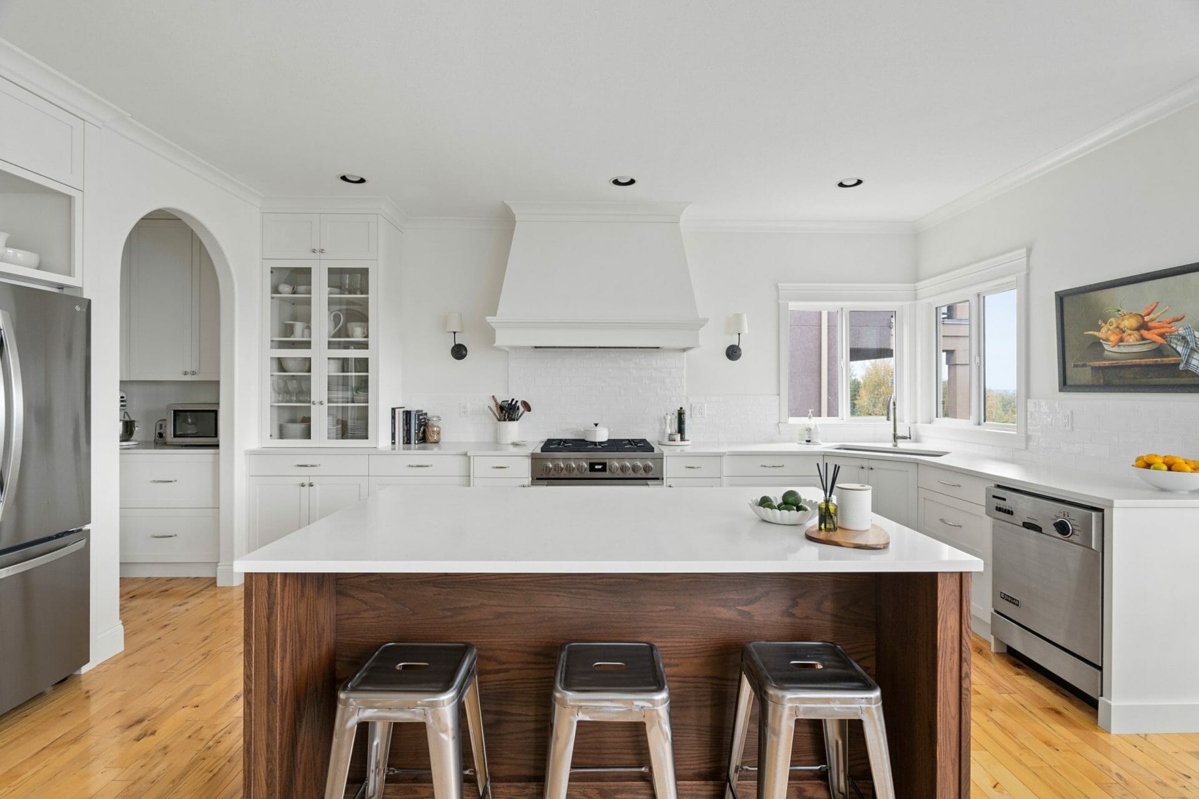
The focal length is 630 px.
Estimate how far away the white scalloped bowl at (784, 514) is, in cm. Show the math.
Edge pixels: (751, 510), (816, 510)
Actual size ≈ 20.1 cm
Size in pixels = 816 - 751 = 65 px
Distance from the camera = focal length · actual size / size in pixels = 630 · 20.1 / 65 = 194.8 cm
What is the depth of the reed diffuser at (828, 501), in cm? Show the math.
Edge pixels: (827, 463), (827, 532)
Actual size ≈ 19.5 cm
Size in pixels = 532 - 463 = 69 px
Distance from the camera = focal length · actual size / size in pixels = 630 · 19.5 / 69 = 178.0 cm
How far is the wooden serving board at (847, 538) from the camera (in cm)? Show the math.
Edge pixels: (805, 537), (889, 537)
Actual size ≈ 22.7 cm
Size in pixels = 889 - 805 = 84 px
Distance from the camera = focal length · actual size / size in pixels = 630 · 22.7 / 84 = 170.2 cm
